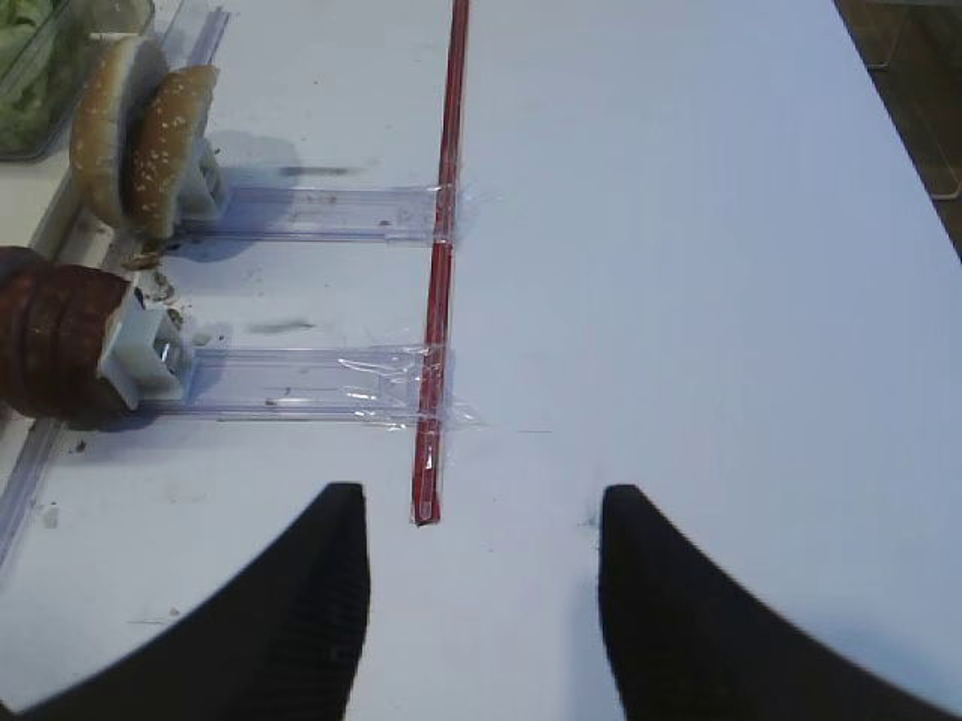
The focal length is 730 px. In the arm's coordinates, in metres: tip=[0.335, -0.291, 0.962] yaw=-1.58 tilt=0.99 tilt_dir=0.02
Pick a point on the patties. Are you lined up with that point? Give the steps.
Patties: pixel (54, 350)
Going straight down, the gripper lands at: (499, 708)
Offset right in the picture ≈ -0.168 m
Offset up in the picture ≈ 0.115 m
Picture right, in the arm's axes = (cos(yaw), sin(yaw)) = (cos(-1.58), sin(-1.58)) = (-0.009, -1.000)
Picture up, in the arm's axes = (-sin(yaw), cos(yaw)) = (1.000, -0.009)
Move = offset right * picture right + offset up * picture up = -0.168 * (-0.009, -1.000) + 0.115 * (1.000, -0.009) = (0.117, 0.167) m
Target = tip + move = (0.335, -0.291) + (0.117, 0.167) = (0.452, -0.124) m
Length of the move = sqrt(0.117^2 + 0.167^2) = 0.204 m
Lined up (within 0.02 m)? 0.204 >= 0.02, so no
